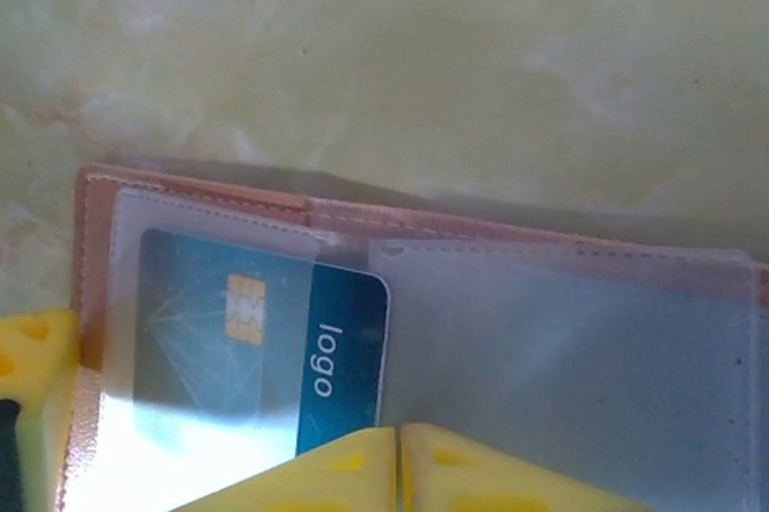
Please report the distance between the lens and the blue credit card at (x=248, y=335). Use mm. The blue credit card at (x=248, y=335) sits about 118 mm away.
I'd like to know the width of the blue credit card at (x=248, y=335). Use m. The blue credit card at (x=248, y=335): about 0.033 m.
